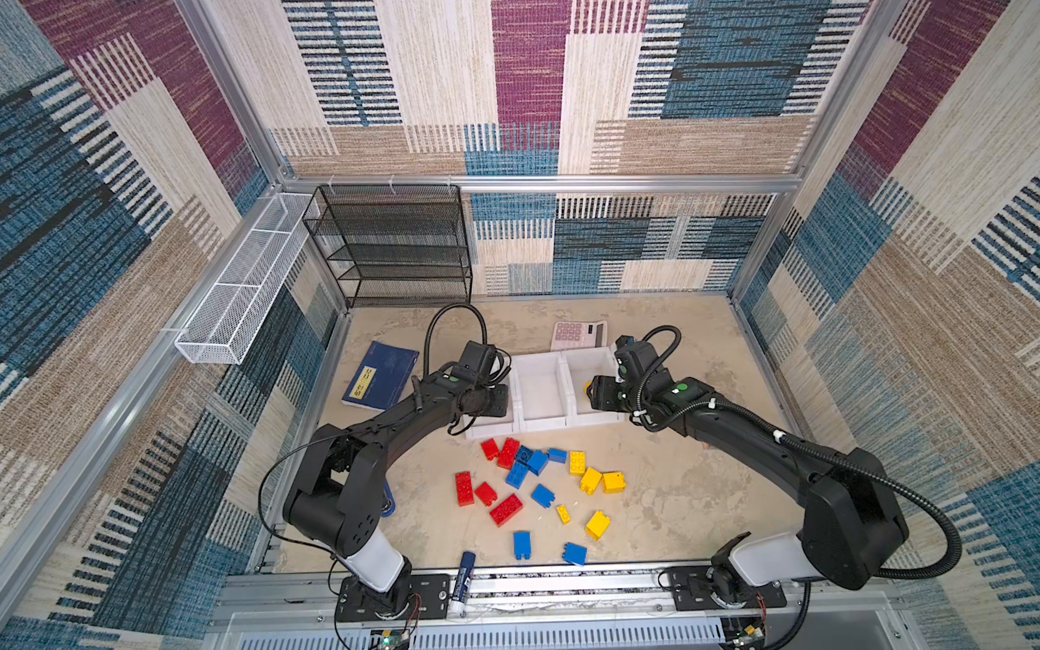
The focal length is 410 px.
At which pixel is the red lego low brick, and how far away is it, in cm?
(511, 505), 83.5 cm
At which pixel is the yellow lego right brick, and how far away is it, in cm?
(613, 482), 85.6 cm
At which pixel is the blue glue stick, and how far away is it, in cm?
(468, 559), 78.3 cm
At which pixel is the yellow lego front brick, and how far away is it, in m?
(599, 522), 0.807 m
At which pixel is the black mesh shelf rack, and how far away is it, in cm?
(389, 246), 112.0 cm
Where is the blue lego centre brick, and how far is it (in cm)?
(543, 496), 86.2 cm
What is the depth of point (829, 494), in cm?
42.4
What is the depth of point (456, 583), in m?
0.748
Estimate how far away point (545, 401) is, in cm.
99.6
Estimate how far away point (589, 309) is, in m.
1.202
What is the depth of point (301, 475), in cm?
47.3
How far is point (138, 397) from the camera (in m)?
0.579
